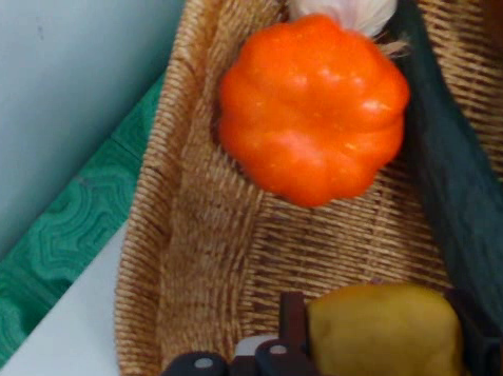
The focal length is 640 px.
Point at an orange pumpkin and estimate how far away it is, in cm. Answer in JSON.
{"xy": [313, 105], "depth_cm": 27.6}
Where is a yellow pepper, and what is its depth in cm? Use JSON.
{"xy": [387, 348], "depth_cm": 16.5}
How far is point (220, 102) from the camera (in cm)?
28.9
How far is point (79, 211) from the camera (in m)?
0.553
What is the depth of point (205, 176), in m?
0.313
